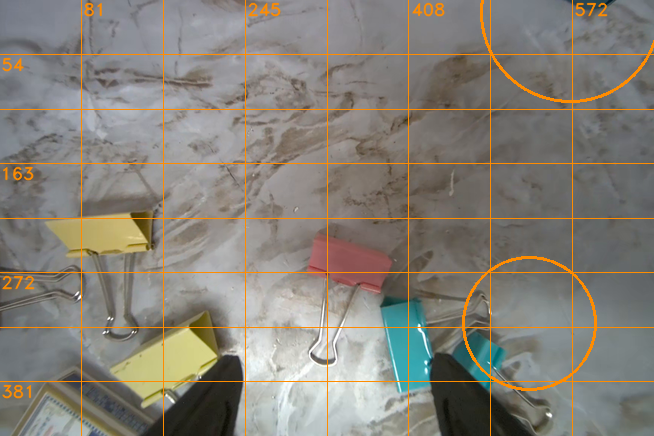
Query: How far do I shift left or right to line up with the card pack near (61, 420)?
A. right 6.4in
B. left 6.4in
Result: B. left 6.4in
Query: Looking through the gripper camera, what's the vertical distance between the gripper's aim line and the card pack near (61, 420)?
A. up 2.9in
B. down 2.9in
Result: B. down 2.9in
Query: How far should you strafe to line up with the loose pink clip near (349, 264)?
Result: Right 0.2in.
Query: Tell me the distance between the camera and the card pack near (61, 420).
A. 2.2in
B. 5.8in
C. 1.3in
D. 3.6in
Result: B. 5.8in
